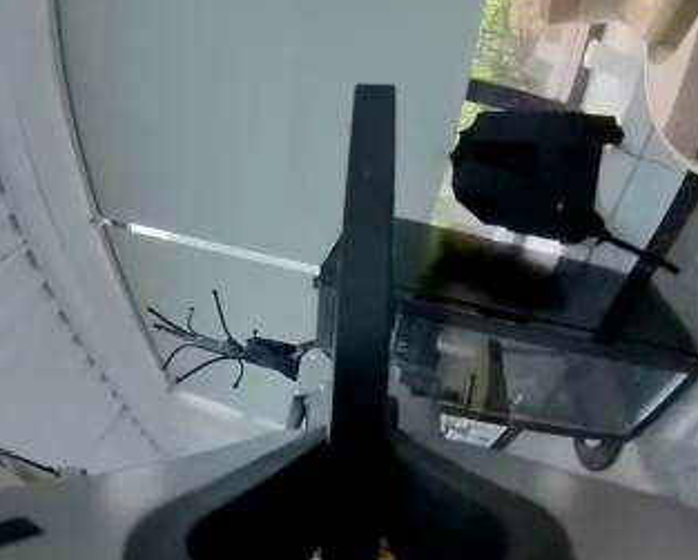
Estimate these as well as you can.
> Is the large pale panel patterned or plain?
It looks plain, with a thin bright strip running across it.
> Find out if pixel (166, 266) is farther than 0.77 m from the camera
Yes.
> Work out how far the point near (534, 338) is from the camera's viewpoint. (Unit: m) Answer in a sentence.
It's 0.69 m away.
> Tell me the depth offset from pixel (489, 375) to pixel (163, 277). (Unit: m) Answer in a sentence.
Pixel (163, 277) sits 1.02 m further back.
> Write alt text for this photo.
Tilted gripper-camera view of a room with a coat stand, a pale panel and a black bag-like object by a dark stand.
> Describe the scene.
The view is tilted and shows an indoor space with a pale wall or panel, a coat stand and a dark-framed stand with a glossy black top. A black bag-like object is near the stand, with greenery visible behind it at the top. A dark vertical bar and parts of the gripper fill the middle and bottom of the view.
